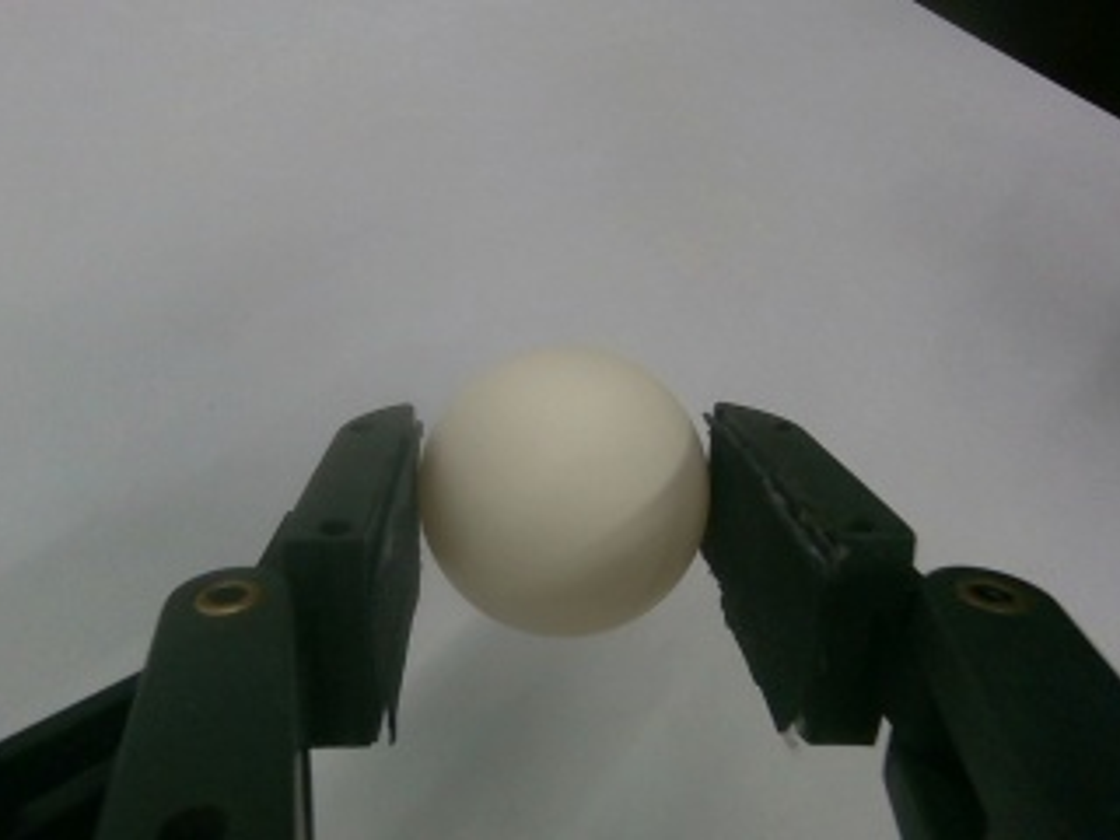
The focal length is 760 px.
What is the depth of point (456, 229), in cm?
23.3
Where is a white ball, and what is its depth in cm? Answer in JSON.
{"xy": [565, 463], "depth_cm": 7.7}
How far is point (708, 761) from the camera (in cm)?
16.0
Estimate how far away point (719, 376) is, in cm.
22.2
